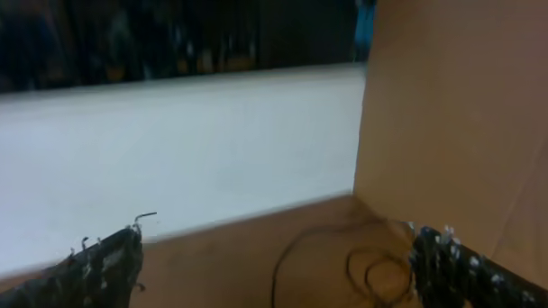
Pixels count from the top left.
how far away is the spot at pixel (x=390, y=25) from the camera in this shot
Depth: 25.9 in.
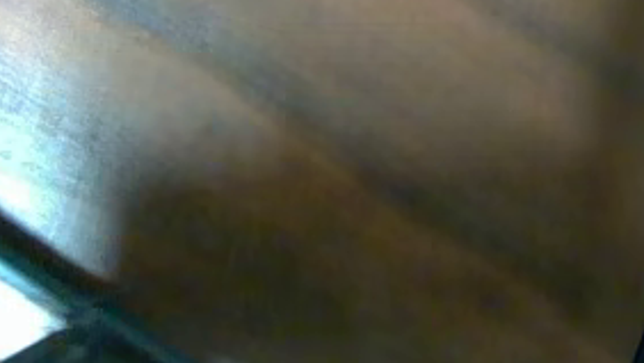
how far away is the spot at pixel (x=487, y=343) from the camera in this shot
Depth: 4.2 in.
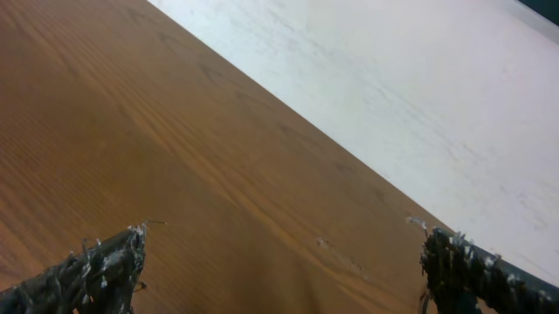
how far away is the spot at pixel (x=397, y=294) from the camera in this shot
Depth: 14.6 in.
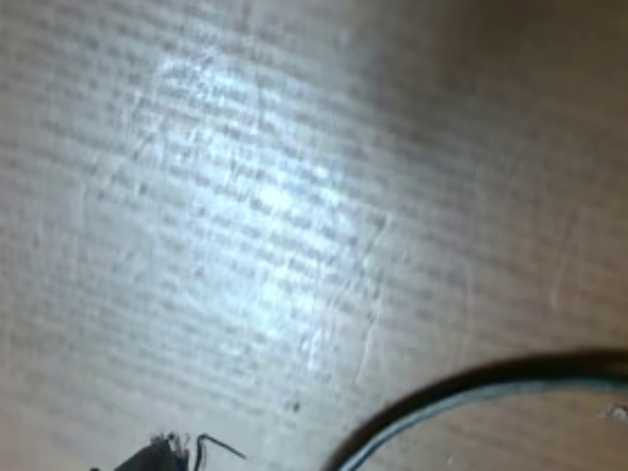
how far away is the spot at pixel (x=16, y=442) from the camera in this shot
Depth: 7.4 in.
